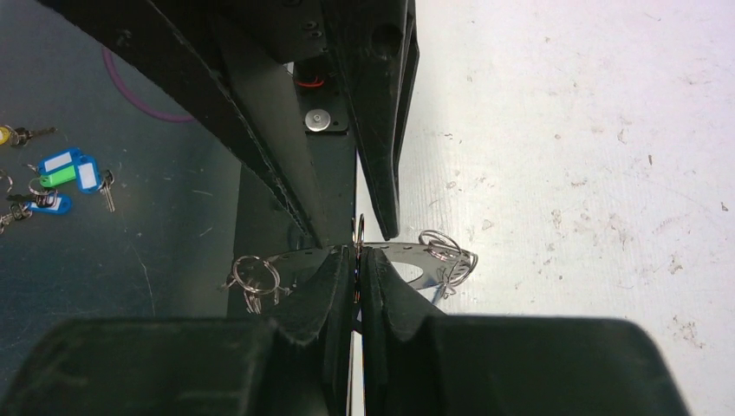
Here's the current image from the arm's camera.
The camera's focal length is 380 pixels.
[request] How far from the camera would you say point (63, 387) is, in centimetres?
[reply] 3.1 cm
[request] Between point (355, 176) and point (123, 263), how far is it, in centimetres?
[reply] 27.3 cm
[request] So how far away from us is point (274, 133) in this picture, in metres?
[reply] 0.123 m
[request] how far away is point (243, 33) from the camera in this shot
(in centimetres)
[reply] 11.2 cm
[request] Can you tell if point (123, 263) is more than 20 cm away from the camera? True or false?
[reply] true
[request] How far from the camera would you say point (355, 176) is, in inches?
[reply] 17.0 in
